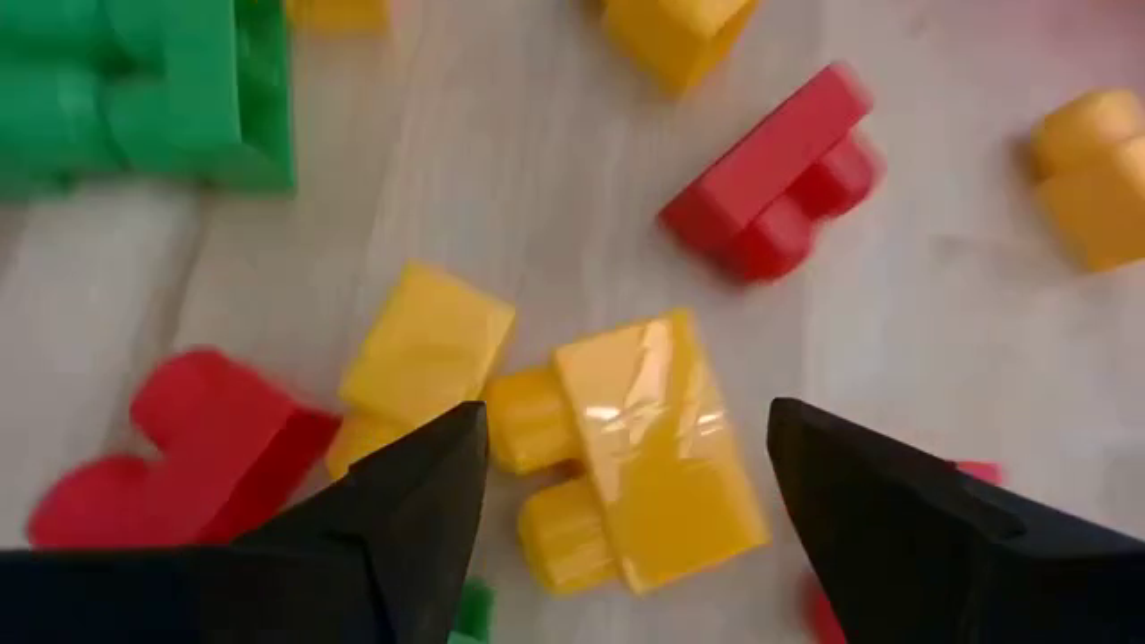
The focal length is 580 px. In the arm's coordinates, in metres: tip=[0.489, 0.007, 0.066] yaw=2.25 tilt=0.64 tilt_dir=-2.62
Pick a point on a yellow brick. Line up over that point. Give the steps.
Yellow brick: at (644, 448)
Spot straight below the gripper: (603, 436)
Gap right in the picture ≈ 0.011 m
Gap up in the picture ≈ -0.002 m
Picture right, in the arm's axes = (cos(yaw), sin(yaw)) = (cos(2.25), sin(2.25)) = (-0.628, 0.778)
Picture up, in the arm's axes = (-sin(yaw), cos(yaw)) = (-0.778, -0.628)
Move = gap right * picture right + gap up * picture up = 0.011 * (-0.628, 0.778) + (-0.002) * (-0.778, -0.628) = (-0.005, 0.010) m
New position = tip + move = (0.489, 0.007) + (-0.005, 0.010) = (0.484, 0.017) m
Distance to move = sqrt((-0.005)^2 + 0.010^2) = 0.011 m
Lined up to begin with (within 0.02 m)? 0.011 < 0.02, so yes
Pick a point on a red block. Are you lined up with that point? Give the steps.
Red block: at (170, 448)
Spot straight below the gripper: (603, 436)
Gap right in the picture ≈ -0.099 m
Gap up in the picture ≈ -0.003 m
Picture right, in the arm's axes = (cos(yaw), sin(yaw)) = (cos(2.25), sin(2.25)) = (-0.628, 0.778)
Picture up, in the arm's axes = (-sin(yaw), cos(yaw)) = (-0.778, -0.628)
Move = gap right * picture right + gap up * picture up = -0.099 * (-0.628, 0.778) + (-0.003) * (-0.778, -0.628) = (0.065, -0.075) m
New position = tip + move = (0.489, 0.007) + (0.065, -0.075) = (0.554, -0.068) m
Distance to move = sqrt(0.065^2 + (-0.075)^2) = 0.099 m
Lined up (within 0.02 m)? 0.099 >= 0.02, so no
